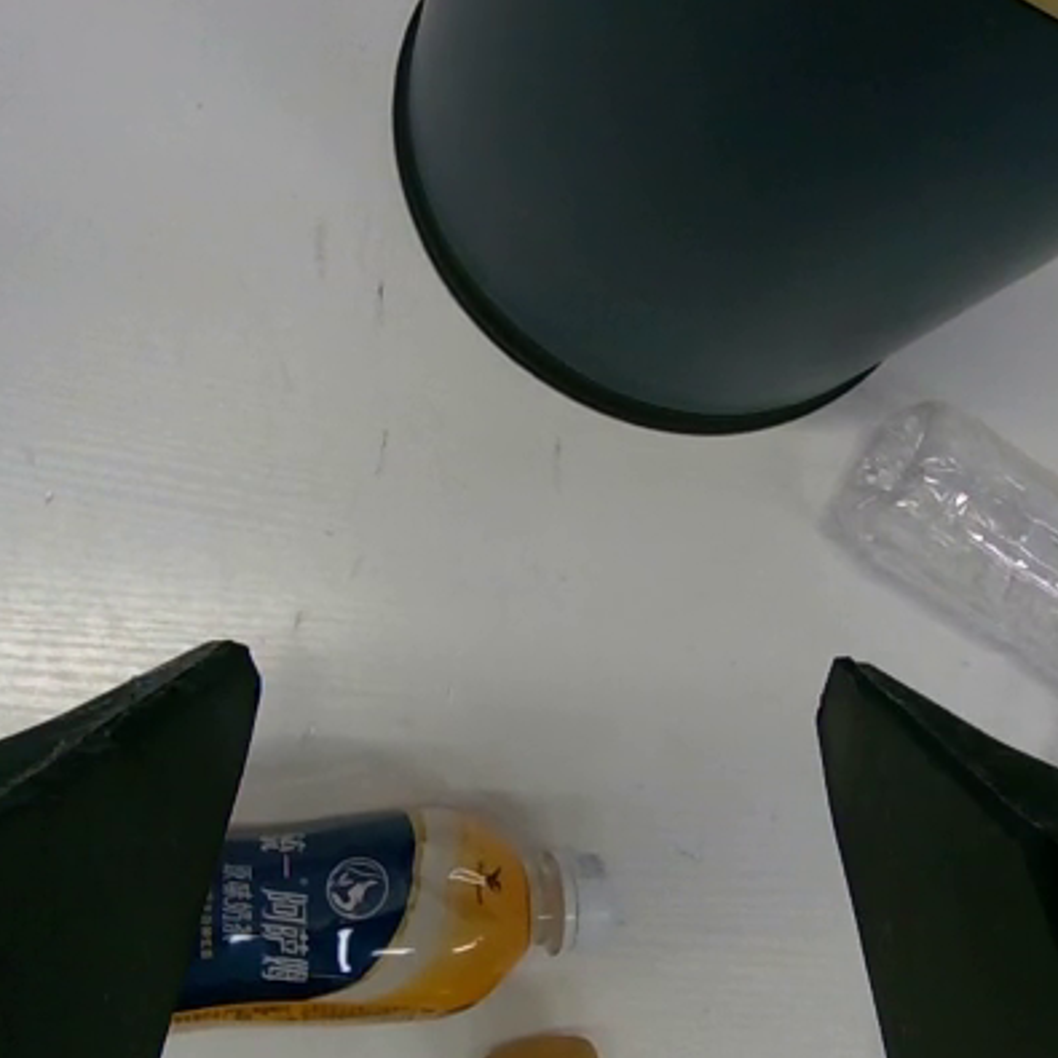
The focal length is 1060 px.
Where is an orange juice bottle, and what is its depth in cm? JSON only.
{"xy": [381, 917], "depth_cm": 29.4}
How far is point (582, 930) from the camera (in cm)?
32.7
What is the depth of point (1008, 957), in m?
0.086
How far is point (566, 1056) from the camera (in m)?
0.331
